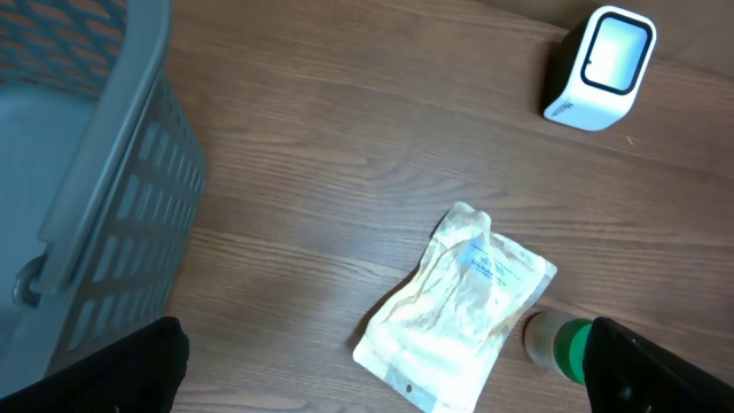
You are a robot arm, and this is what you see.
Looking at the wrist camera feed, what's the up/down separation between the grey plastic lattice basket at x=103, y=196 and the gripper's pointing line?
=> 0.3 centimeters up
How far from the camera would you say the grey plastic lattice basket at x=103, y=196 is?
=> 16.7 centimeters
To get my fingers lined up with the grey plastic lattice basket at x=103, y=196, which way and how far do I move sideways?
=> 11.9 centimeters to the left
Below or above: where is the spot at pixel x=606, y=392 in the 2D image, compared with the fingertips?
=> below
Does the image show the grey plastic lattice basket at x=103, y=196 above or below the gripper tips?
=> above
